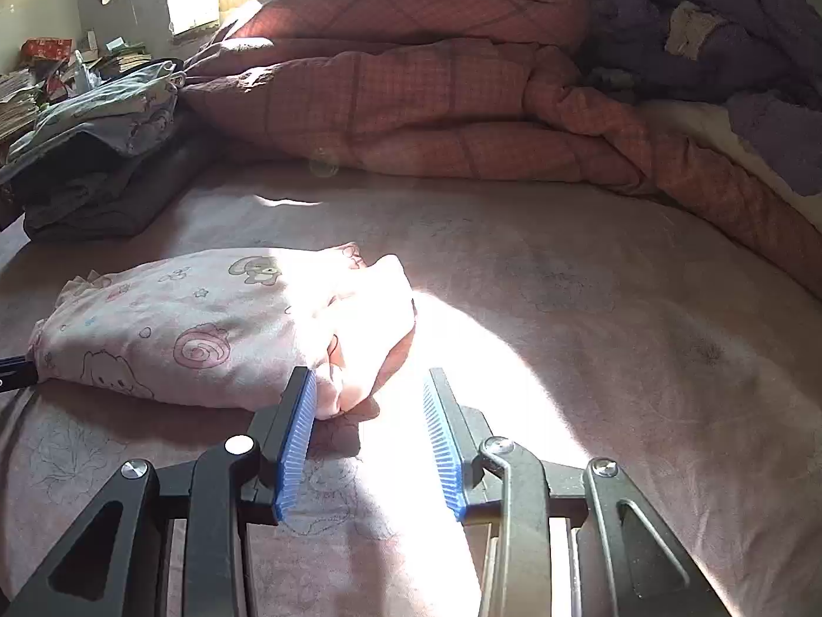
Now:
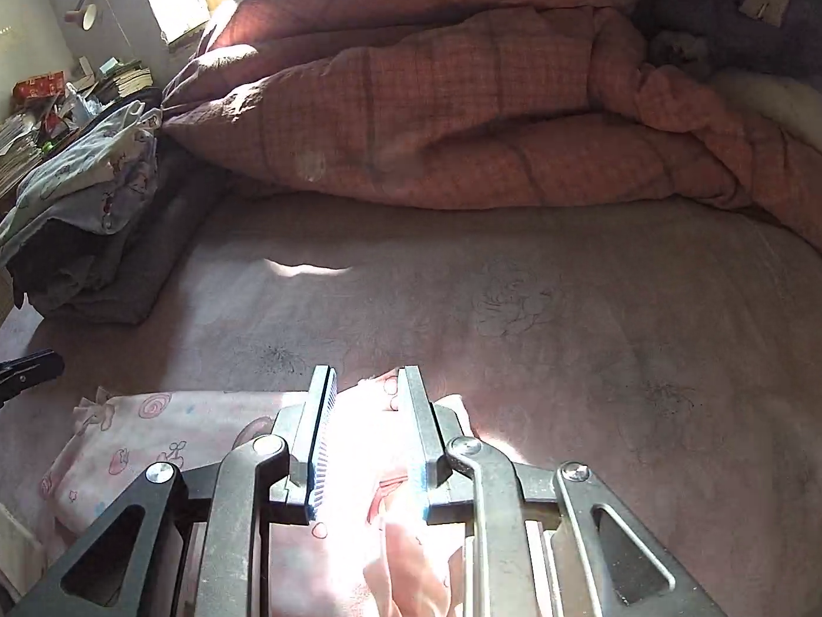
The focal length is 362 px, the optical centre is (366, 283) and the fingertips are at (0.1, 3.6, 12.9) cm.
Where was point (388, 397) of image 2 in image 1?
[345, 255]
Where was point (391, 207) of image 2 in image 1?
[359, 170]
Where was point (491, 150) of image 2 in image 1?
[440, 135]
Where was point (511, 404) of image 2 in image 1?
[437, 271]
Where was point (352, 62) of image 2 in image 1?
[347, 61]
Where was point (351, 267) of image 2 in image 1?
[323, 202]
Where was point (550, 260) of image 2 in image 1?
[474, 206]
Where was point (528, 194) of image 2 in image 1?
[464, 168]
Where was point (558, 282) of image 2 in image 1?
[479, 216]
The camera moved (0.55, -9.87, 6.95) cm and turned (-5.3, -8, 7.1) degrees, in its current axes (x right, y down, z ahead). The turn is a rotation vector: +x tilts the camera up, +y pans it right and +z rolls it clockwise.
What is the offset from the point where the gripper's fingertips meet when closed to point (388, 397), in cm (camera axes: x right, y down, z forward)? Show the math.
Same point in image 1: (345, 255)
Lens distortion: small
Corrected for the turn = (345, 255) rotated by (5.3, 8, -7.1) degrees = (390, 221)
Shift in y = 221 - 397 = -176 px
Pixels from centre = 221 - 283 = -62 px
Depth = (focal length * move down - pixels from centre * move ahead) / shift = (362 * (-9.87) - (-62) * 6.95) / (-176) = (-3572.94 - (-430.9)) / (-176) = -3142.04 / (-176) = 17.9 cm
Right of the camera: about 1.1 cm
Down from the camera: about 5.8 cm
Offset = (right, down, depth) - fingertips = (1.1, 5.8, 17.9) - (0.1, 3.6, 12.9) = (1.0, 2.2, 5.0) cm
Is that point where the fingertips would close? no
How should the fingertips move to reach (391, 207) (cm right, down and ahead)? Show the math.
Same point in image 1: (359, 170)
Lens distortion: small
Corrected for the turn = (359, 170) rotated by (5.3, 8, -7.1) degrees = (394, 130)
Shift in y = 130 - 207 = -77 px
Pixels from centre = 130 - 283 = -153 px
Depth = (focal length * move down - pixels from centre * move ahead) / shift = (362 * (-9.87) - (-153) * 6.95) / (-77) = (-3572.94 - (-1063.35)) / (-77) = -2509.59 / (-77) = 32.6 cm
Right of the camera: about 2.3 cm
Down from the camera: about -7.0 cm
Offset = (right, down, depth) - fingertips = (2.3, -7.0, 32.6) - (0.1, 3.6, 12.9) = (2.2, -10.6, 19.7) cm
Is that point where the fingertips would close? no
